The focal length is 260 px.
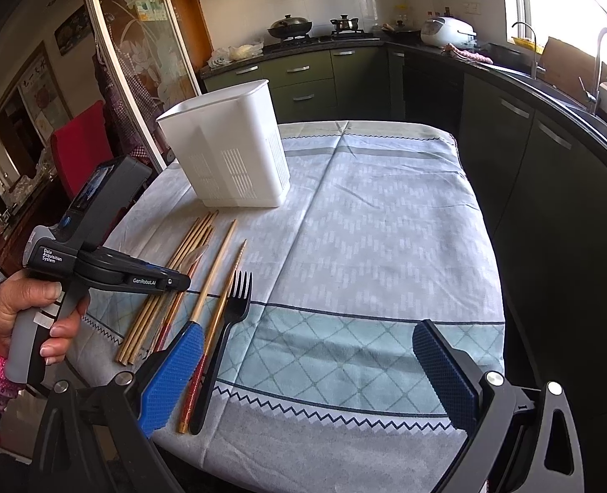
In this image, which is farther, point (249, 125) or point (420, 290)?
point (249, 125)

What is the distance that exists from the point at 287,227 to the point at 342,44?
1.682 metres

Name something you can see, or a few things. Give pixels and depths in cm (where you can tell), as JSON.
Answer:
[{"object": "red chair", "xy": [81, 146]}, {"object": "fork", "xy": [227, 325], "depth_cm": 23.4}]

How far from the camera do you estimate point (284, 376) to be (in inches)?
7.75

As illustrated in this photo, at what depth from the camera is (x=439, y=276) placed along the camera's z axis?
0.230 meters

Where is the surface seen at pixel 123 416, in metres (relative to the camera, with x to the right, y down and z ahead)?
(-0.053, 0.049, 0.048)

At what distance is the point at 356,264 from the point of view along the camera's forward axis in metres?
0.259

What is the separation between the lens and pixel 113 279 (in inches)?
5.88

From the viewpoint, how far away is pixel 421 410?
0.155 metres

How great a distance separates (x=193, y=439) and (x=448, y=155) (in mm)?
509

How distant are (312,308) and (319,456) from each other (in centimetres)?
13.5

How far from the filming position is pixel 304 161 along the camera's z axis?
16.09 inches

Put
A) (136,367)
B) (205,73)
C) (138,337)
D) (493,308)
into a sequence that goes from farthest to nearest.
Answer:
(205,73) → (138,337) → (136,367) → (493,308)

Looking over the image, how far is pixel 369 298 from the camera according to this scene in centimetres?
23.1

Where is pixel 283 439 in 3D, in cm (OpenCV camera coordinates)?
(-1.6, 15.2, 16.0)

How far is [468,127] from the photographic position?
82.7 centimetres

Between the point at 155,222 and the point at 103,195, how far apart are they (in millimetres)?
267
